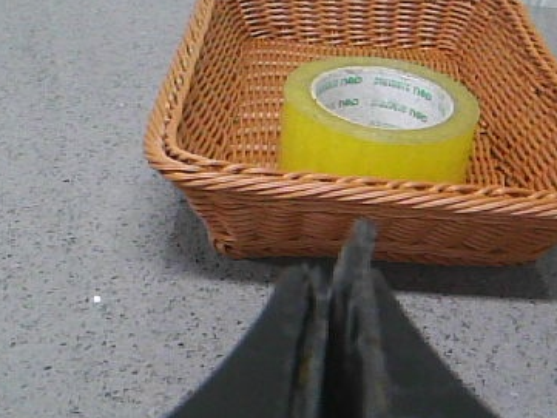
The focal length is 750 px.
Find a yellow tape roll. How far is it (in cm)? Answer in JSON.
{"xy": [405, 111], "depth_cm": 46.6}
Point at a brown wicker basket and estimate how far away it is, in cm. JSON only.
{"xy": [551, 176], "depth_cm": 42.9}
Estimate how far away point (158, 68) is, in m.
0.579
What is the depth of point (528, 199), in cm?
34.4
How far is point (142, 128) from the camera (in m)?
0.496
